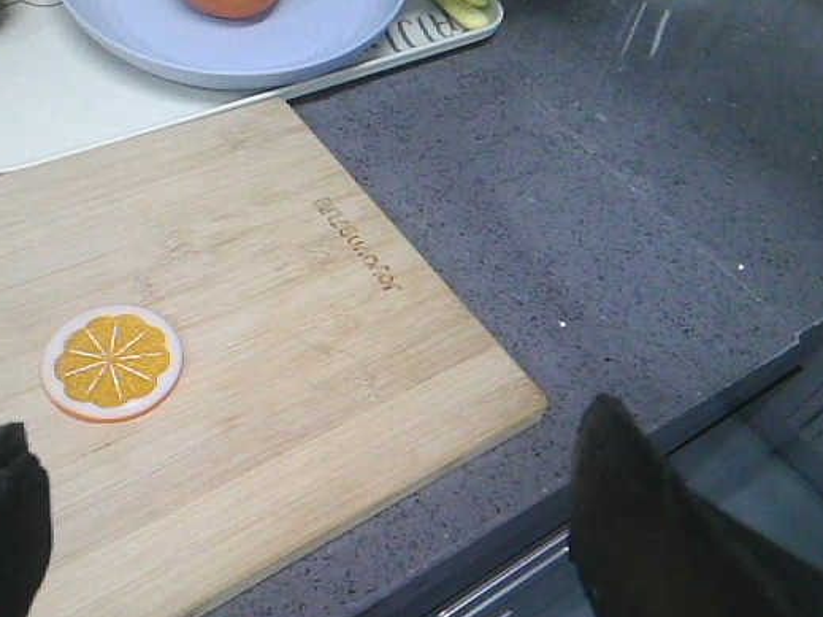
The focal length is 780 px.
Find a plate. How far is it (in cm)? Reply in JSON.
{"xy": [327, 15], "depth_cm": 53.2}
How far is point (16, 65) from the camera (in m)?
0.466
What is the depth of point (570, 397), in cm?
35.9
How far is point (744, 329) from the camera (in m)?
0.394
